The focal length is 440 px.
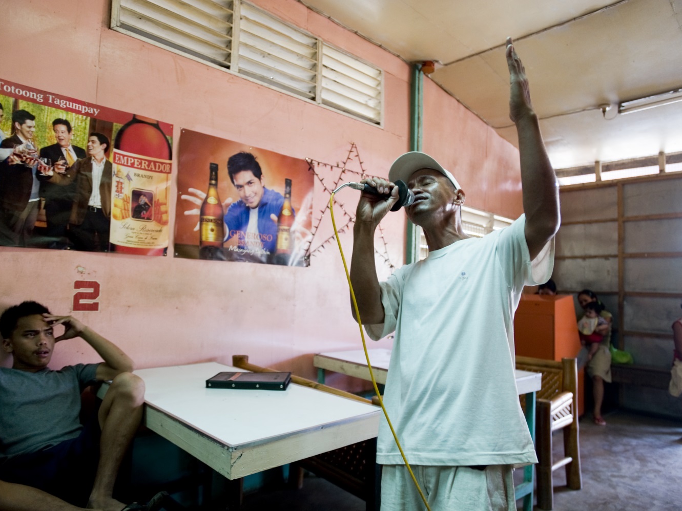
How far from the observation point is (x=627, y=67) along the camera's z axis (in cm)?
341

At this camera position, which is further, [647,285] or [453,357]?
[647,285]

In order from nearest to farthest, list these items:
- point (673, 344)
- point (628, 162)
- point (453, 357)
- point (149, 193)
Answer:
point (453, 357) → point (149, 193) → point (673, 344) → point (628, 162)

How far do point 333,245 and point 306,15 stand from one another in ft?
4.97

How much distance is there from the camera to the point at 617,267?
5.23 metres

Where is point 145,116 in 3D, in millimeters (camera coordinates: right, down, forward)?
(-964, -687, 2171)

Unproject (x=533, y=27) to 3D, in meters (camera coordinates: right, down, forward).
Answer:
(1.34, -1.59, 3.02)

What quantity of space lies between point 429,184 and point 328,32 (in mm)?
2186

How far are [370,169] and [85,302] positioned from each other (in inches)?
80.4

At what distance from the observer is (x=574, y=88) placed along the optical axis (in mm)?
3781

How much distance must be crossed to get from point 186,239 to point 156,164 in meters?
0.40

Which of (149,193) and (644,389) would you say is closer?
(149,193)

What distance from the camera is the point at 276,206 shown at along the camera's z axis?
8.75 feet

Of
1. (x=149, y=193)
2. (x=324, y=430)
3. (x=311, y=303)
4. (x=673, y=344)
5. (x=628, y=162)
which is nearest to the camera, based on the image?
(x=324, y=430)

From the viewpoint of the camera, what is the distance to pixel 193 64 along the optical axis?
7.71 feet

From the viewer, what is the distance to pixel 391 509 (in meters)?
1.07

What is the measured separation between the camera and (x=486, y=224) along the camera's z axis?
4.54 meters

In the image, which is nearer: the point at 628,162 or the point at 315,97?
the point at 315,97

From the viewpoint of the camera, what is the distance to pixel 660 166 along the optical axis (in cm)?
532

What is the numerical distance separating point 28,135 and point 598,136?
5.18m

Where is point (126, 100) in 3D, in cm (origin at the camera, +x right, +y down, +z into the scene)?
(-103, -75, 212)

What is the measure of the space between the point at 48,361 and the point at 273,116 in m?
1.74

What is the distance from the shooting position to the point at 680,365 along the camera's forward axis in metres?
4.17
